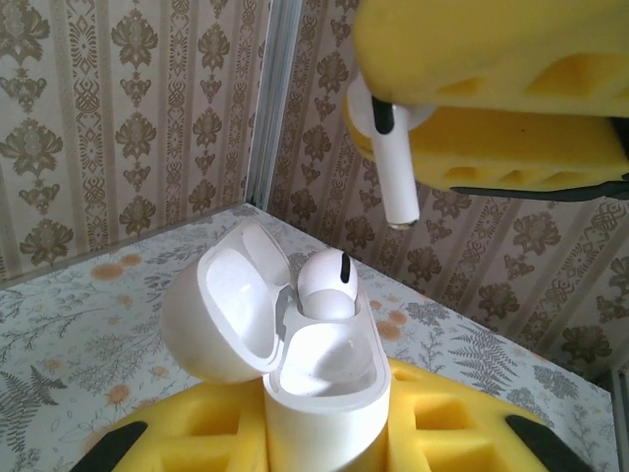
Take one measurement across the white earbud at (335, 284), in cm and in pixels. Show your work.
Real span ≈ 1.3 cm
Edges: (298, 284), (357, 284)
Apparent span = 357 - 298 = 59 px
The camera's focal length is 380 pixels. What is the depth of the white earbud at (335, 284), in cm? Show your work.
Distance from the camera = focal length * real span / apparent span = 380 * 1.3 / 59 = 8.4 cm
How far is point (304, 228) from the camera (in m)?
0.85
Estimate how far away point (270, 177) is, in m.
0.85
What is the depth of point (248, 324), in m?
0.06
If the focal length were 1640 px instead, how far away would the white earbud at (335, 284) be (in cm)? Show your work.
Distance from the camera = focal length * real span / apparent span = 1640 * 1.3 / 59 = 36.1 cm
